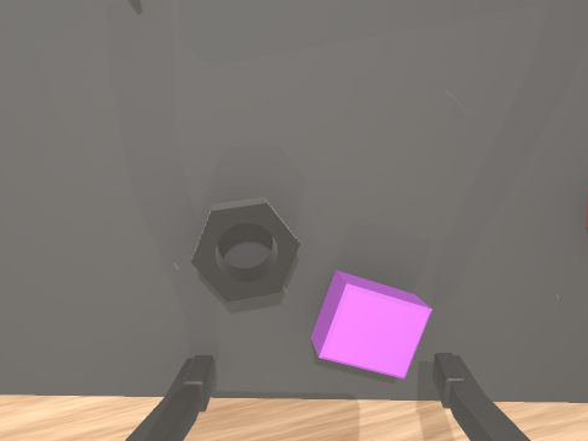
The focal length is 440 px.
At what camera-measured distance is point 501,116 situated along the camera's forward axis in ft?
0.565

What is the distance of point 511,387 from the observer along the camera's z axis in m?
0.196

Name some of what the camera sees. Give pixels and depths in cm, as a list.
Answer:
- block (370, 325): 15.8 cm

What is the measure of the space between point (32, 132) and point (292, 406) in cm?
13.9

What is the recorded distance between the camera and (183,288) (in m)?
0.167

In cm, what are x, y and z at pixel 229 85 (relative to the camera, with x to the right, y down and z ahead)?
(-2.2, -4.8, 15.7)

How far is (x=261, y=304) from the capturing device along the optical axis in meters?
0.172

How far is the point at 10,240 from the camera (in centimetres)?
15.6

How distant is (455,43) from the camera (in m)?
0.165

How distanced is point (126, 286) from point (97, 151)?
4.9 cm

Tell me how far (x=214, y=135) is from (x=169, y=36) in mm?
35

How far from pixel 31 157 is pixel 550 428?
0.249 metres

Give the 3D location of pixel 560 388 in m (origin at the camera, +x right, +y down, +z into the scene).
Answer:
(0.127, 0.080, 0.200)

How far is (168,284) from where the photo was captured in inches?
6.54

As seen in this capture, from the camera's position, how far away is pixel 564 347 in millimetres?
196
